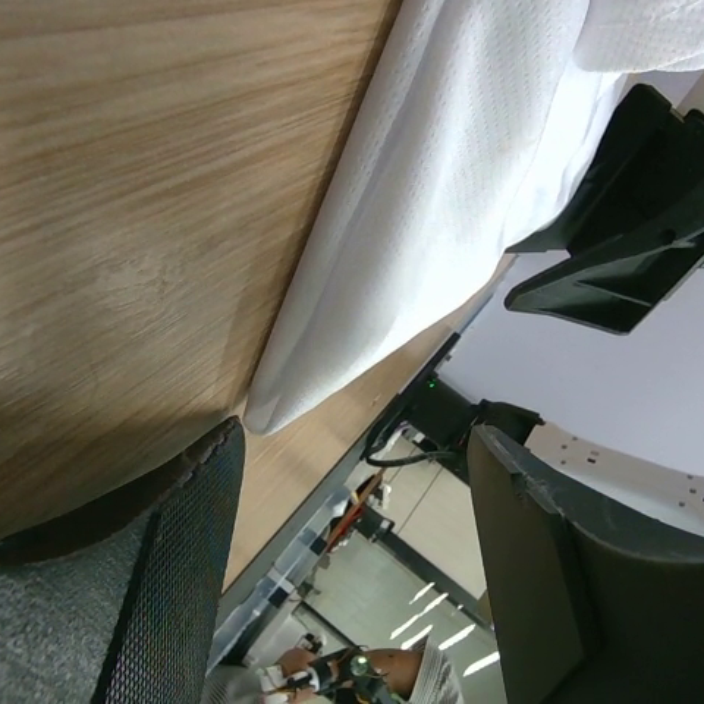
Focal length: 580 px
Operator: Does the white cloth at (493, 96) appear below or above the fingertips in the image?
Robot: Above.
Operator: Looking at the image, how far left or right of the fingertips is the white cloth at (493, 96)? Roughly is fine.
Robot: Right 24 millimeters.
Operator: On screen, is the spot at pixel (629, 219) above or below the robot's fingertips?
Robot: Above.
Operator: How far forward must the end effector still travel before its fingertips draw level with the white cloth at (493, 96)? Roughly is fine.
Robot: 16 millimeters.
